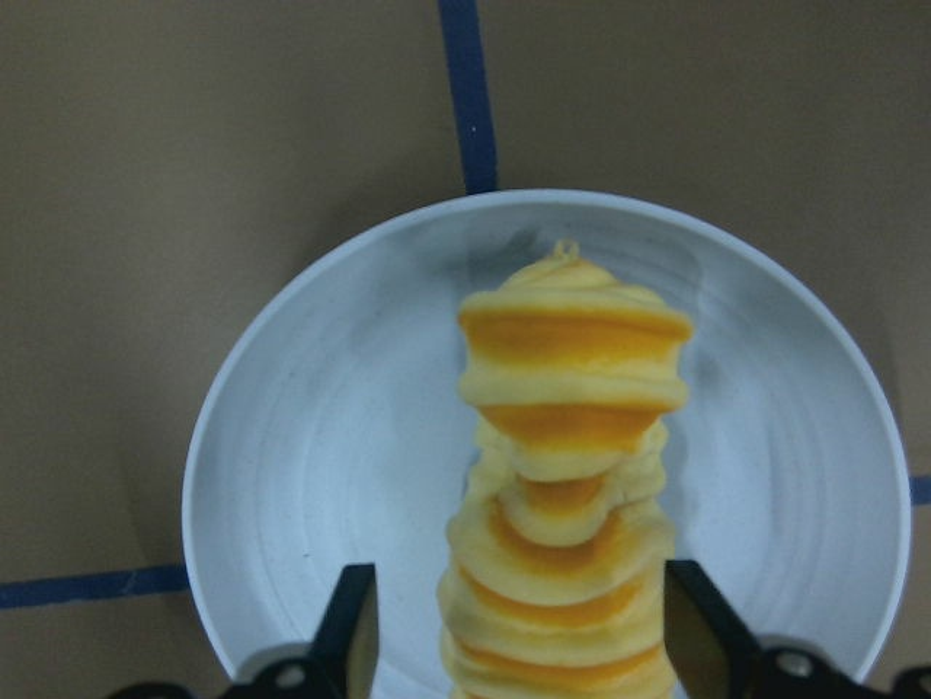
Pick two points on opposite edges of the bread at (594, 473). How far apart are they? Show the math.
Actual size ≈ 4.9 cm
Edge pixels: (471, 468), (664, 477)
Size in the image = √((664 − 471)² + (477 − 468)²) = 193 px
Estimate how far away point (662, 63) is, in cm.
17.9
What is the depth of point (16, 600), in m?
0.23
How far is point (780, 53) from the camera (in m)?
0.18
